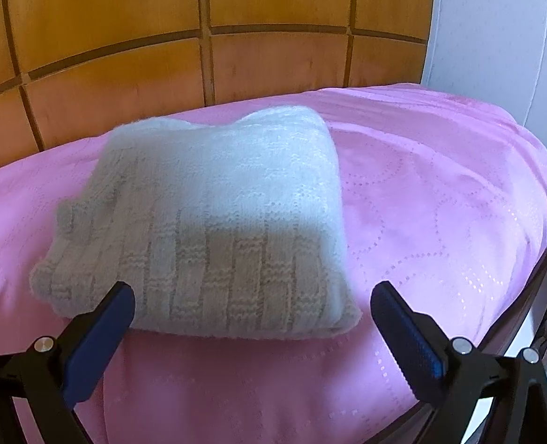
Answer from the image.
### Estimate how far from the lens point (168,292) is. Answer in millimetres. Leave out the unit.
157

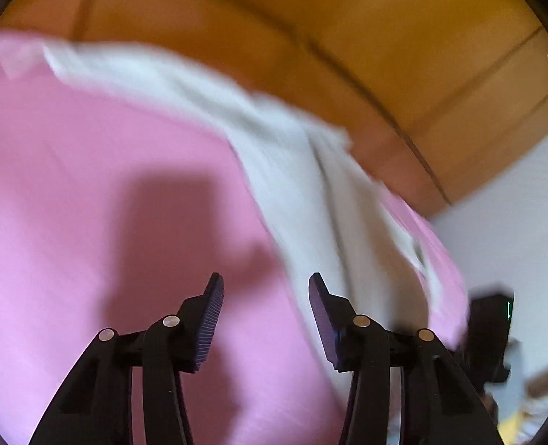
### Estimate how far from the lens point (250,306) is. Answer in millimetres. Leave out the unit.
198

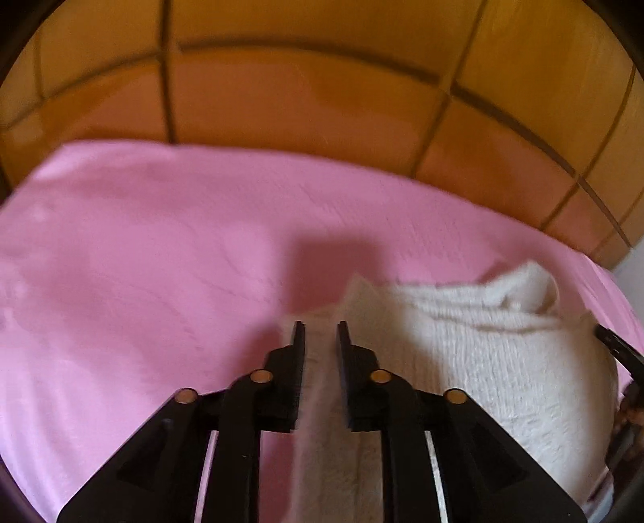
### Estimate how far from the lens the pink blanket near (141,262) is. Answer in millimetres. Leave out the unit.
169

